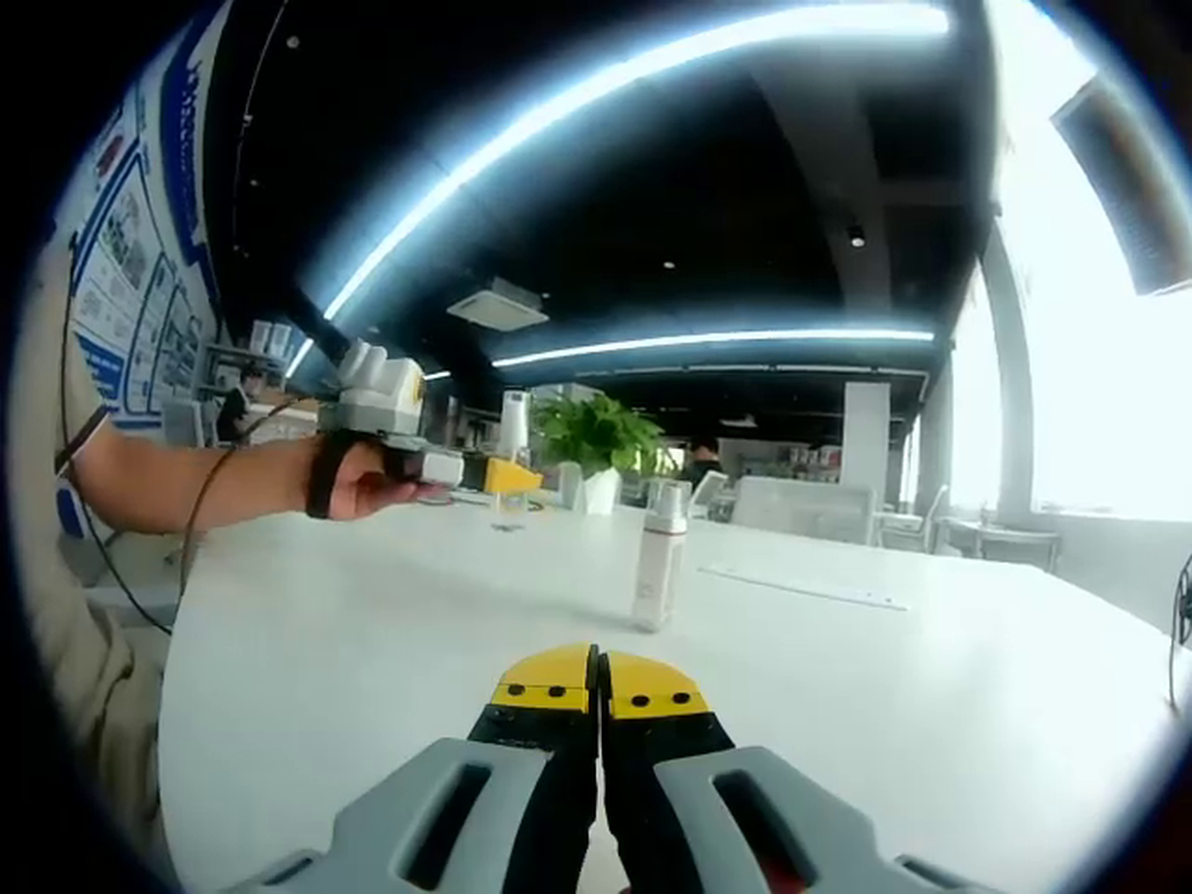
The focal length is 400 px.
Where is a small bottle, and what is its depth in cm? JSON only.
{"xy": [663, 531], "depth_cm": 29.2}
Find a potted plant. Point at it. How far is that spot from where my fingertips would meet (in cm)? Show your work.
Where the fingertips would meet: at (645, 621), depth ≈ 12.8 cm
Potted plant: at (598, 436), depth ≈ 97.3 cm
Forward = object depth - fingertip depth = 97.3 - 12.8 = 84.5 cm
Right of the fingertips ≈ -4.5 cm
Down from the fingertips ≈ -11.3 cm
Total distance = sqrt(forward^2 + right^2 + down^2) = sqrt(84.5^2 + (-4.5)^2 + (-11.3)^2) = 85.4 cm
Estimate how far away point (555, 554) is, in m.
0.527
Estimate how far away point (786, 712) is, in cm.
17.1
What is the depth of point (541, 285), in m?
3.675
